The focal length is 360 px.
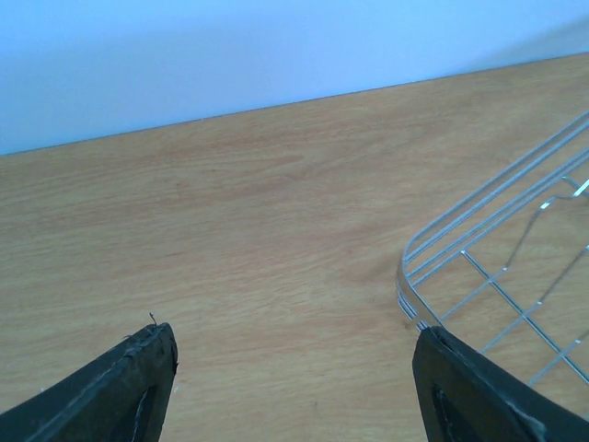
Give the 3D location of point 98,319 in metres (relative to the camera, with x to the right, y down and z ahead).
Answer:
(-0.154, 0.081, 0.285)

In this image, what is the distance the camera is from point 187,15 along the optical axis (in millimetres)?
271

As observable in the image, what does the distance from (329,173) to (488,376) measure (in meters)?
0.27

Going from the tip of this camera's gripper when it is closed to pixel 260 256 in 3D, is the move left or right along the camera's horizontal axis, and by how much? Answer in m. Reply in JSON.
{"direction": "left", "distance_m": 0.026}

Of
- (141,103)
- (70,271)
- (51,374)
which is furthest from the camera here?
(141,103)

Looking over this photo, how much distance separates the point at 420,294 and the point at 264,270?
0.402ft

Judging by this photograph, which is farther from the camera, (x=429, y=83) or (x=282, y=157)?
(x=429, y=83)

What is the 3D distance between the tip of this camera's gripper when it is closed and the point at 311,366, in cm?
17.9

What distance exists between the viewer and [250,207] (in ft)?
1.04

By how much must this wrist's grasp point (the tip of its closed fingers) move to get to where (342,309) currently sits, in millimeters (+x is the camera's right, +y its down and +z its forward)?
(38, 36, 179)

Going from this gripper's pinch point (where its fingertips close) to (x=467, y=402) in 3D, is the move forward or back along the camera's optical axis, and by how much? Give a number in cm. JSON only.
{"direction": "back", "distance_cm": 2.8}

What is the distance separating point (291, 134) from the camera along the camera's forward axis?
1.145ft

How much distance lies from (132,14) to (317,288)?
0.25m

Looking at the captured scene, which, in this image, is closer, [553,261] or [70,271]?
[553,261]

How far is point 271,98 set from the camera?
1.185 ft

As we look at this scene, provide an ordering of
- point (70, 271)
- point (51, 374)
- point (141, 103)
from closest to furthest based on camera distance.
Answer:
point (51, 374)
point (70, 271)
point (141, 103)

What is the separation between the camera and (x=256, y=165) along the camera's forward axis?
1.105 feet

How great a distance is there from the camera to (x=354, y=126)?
13.70 inches

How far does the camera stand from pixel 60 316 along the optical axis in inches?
11.34

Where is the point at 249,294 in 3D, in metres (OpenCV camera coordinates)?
(-0.033, 0.060, 0.285)

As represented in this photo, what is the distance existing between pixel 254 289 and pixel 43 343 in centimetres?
17.0

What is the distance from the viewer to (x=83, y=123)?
0.35 m

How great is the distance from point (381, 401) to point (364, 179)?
178 mm

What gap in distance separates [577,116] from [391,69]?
0.585ft

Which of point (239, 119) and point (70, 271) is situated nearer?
point (70, 271)

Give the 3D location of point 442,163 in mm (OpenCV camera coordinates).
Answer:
(136, -49, 324)

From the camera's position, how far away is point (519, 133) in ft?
1.09
